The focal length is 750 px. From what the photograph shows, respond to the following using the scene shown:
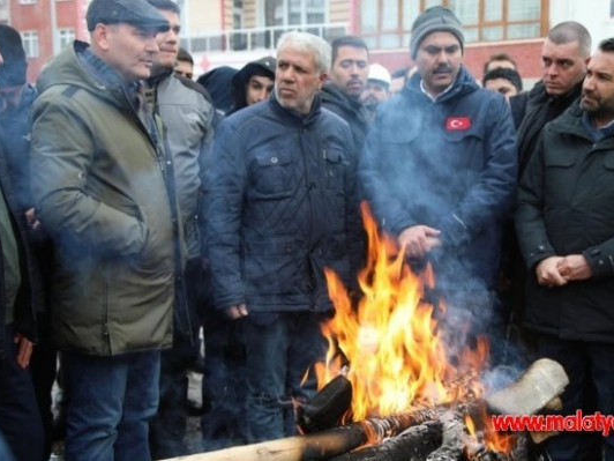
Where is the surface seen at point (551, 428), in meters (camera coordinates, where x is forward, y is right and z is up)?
(3.85, 1.27, -1.03)

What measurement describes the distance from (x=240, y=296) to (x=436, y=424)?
1.53m

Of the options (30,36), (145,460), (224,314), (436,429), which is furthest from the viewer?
(30,36)

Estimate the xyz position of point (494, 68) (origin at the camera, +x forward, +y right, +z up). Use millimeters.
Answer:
(8011, 2025, 1745)

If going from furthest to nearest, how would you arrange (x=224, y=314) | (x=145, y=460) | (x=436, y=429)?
(x=224, y=314)
(x=145, y=460)
(x=436, y=429)

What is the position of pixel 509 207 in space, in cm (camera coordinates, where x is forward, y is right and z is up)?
(475, 130, 15)

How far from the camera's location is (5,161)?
145 inches

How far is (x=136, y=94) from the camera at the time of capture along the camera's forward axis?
4085 millimetres

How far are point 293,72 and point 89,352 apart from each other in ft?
6.84

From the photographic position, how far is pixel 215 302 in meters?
4.55

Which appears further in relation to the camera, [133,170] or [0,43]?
[0,43]

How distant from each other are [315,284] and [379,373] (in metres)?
0.88

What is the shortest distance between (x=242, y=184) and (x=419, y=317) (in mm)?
1348

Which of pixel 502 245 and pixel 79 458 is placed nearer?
pixel 79 458

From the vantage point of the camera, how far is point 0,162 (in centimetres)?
363

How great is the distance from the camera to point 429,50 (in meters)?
4.87

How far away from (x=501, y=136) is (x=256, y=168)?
5.15 feet

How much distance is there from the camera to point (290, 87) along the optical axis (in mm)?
4646

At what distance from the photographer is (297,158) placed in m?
4.64

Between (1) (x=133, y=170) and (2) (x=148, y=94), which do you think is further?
(2) (x=148, y=94)

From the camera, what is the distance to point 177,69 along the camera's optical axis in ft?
20.5

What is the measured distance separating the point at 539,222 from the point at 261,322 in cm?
182

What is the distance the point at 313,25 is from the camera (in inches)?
1141
